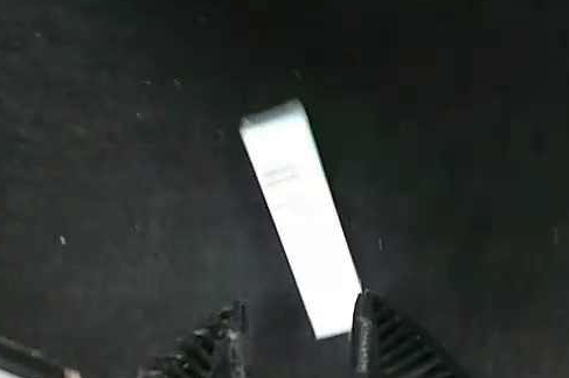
The depth of the black table @ (x=73, y=126) is 5.2 inches.
The white block @ (x=299, y=212) measures 0.7 inches across.
The longest visible dimension of the white block @ (x=299, y=212) is 2.7 inches.
